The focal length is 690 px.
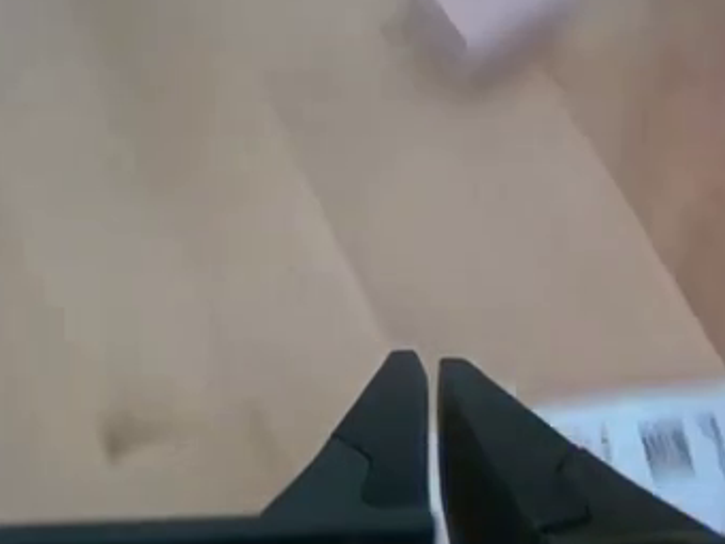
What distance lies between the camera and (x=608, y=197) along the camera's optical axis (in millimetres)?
233

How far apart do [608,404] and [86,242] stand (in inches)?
6.97

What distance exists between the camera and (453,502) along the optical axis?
0.085m

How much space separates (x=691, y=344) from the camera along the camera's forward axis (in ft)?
0.720

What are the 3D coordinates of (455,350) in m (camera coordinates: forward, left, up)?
(0.222, -0.030, -0.025)

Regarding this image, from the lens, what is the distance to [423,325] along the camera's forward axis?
22.4 centimetres

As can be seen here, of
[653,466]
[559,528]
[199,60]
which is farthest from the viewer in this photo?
[199,60]

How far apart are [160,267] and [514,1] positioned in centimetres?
14.6

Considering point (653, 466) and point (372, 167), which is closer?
point (653, 466)

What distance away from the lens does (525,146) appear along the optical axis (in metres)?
0.239

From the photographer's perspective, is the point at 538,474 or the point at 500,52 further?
the point at 500,52

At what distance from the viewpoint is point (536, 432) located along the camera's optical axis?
77 mm

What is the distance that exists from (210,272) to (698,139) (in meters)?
0.174

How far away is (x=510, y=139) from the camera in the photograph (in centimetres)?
23.9

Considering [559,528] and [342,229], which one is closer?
[559,528]

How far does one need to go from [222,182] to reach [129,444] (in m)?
0.091

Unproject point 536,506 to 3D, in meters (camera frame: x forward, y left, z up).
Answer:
(0.062, -0.016, -0.021)

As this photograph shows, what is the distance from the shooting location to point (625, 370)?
0.715ft

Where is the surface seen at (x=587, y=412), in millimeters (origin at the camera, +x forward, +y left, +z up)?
(203, -67, -42)

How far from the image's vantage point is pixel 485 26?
221 mm

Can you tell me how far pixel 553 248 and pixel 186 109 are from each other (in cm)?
13.6

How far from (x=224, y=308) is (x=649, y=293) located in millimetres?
139

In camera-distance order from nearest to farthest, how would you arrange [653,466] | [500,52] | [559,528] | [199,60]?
[559,528] → [653,466] → [500,52] → [199,60]
